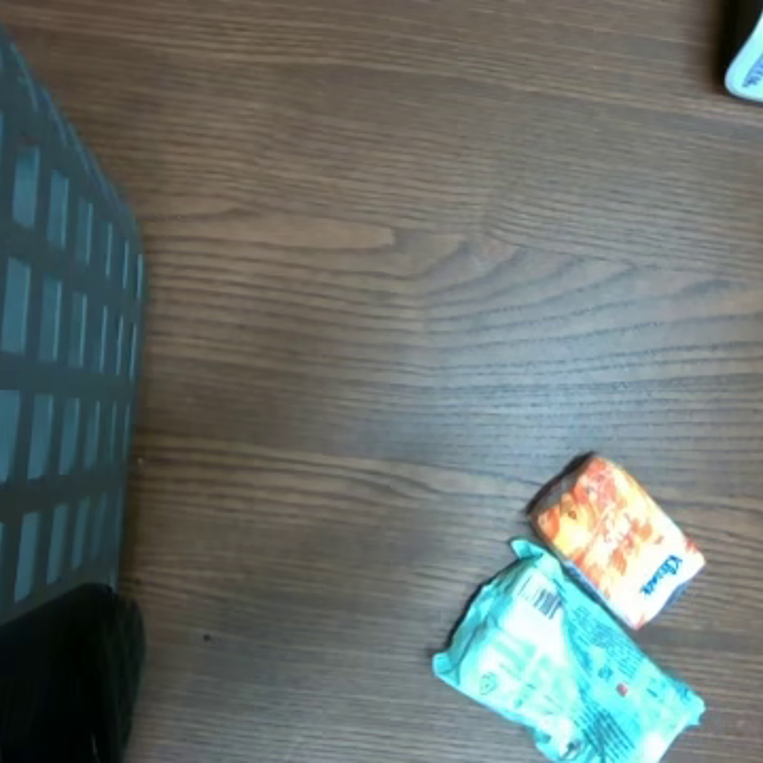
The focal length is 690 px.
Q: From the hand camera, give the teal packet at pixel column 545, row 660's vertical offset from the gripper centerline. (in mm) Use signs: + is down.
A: 197
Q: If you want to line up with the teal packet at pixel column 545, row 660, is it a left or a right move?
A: right
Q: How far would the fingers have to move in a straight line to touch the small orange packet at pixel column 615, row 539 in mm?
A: 258
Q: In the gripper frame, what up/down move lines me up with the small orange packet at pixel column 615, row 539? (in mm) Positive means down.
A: 145
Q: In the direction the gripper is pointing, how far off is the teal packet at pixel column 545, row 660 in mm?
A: 171
